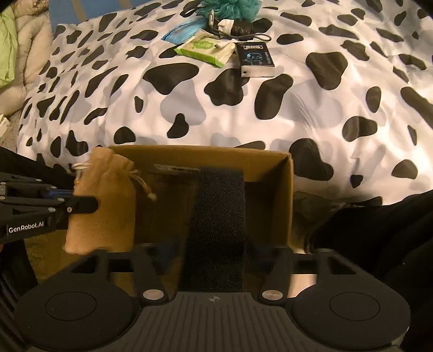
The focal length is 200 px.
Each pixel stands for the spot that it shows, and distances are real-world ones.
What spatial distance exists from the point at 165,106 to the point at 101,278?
0.286m

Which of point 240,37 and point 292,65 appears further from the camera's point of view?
point 240,37

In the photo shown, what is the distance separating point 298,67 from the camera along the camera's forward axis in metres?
0.248

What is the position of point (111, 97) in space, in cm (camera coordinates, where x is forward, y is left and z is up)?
(32.3, 19.4, 17.1)

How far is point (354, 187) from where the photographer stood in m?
0.250

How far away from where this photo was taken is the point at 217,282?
98 mm

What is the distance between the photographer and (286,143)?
0.253m

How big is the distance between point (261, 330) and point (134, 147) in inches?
10.63

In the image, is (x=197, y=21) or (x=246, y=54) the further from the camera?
(x=197, y=21)

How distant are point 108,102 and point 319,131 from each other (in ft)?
1.196

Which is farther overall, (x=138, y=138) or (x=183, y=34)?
(x=183, y=34)

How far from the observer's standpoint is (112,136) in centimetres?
31.9

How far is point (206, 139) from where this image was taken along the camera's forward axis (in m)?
0.280

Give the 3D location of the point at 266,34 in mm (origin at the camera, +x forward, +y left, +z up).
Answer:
(292, -99, 290)

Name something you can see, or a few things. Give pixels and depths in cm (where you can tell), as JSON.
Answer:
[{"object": "green wipes pack", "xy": [208, 49], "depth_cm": 28.5}, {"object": "open cardboard box", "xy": [284, 195], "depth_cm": 20.8}, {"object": "bedspread", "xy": [310, 114], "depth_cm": 23.2}, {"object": "blue packet", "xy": [181, 31], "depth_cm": 34.2}, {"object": "black foam block", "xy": [217, 225], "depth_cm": 11.7}, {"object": "blue striped cushion", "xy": [72, 10]}]

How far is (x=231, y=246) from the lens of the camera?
11.0 cm

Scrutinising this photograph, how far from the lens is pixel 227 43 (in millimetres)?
282

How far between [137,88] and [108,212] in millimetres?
227
